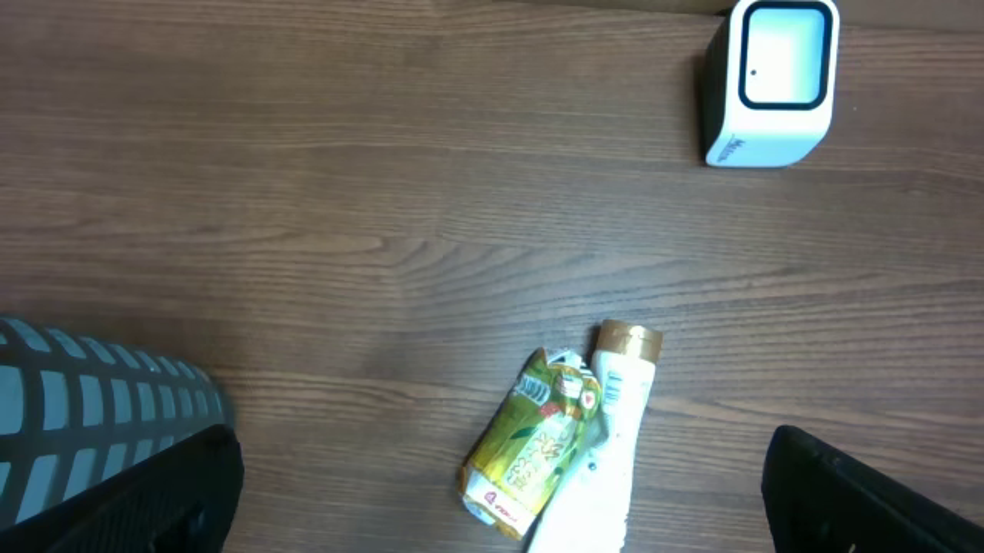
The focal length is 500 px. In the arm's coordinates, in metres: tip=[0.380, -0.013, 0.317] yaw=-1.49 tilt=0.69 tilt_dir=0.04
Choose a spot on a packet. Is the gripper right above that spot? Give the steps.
Packet: pixel (517, 463)
Where the gripper would land: (480, 411)
Offset right in the image ≈ 0.027 m
Offset up in the image ≈ -0.035 m
Image right, in the arm's axes = (cos(yaw), sin(yaw)) = (cos(-1.49), sin(-1.49)) = (0.081, -0.997)
Image up, in the arm's axes = (-sin(yaw), cos(yaw)) = (0.997, 0.081)
Move = offset right × image right + offset up × image up = 0.027 × (0.081, -0.997) + (-0.035) × (0.997, 0.081) = (-0.033, -0.030) m
New position = tip + move = (0.380, -0.013) + (-0.033, -0.030) = (0.347, -0.043) m
Length of the move = √((-0.033)² + (-0.030)²) = 0.045 m
Lined up (within 0.02 m)? 0.045 ≥ 0.02, so no
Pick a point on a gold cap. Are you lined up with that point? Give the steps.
Gold cap: pixel (626, 338)
Where the gripper would land: (480, 411)
Offset right in the image ≈ 0.110 m
Offset up in the image ≈ 0.055 m
Image right, in the arm's axes = (cos(yaw), sin(yaw)) = (cos(-1.49), sin(-1.49)) = (0.081, -0.997)
Image up, in the arm's axes = (-sin(yaw), cos(yaw)) = (0.997, 0.081)
Move = offset right × image right + offset up × image up = 0.110 × (0.081, -0.997) + 0.055 × (0.997, 0.081) = (0.064, -0.105) m
New position = tip + move = (0.380, -0.013) + (0.064, -0.105) = (0.444, -0.118) m
Length of the move = √(0.064² + (-0.105)²) = 0.123 m
Lined up (within 0.02 m)? 0.123 ≥ 0.02, so no
